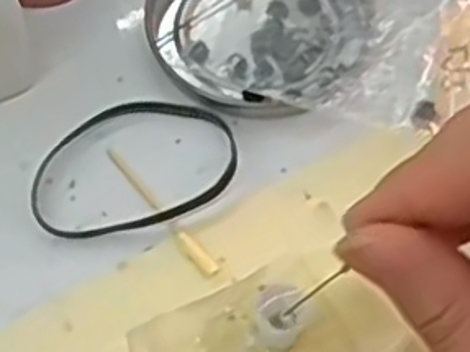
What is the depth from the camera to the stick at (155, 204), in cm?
30.6
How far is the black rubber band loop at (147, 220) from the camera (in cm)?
31.2
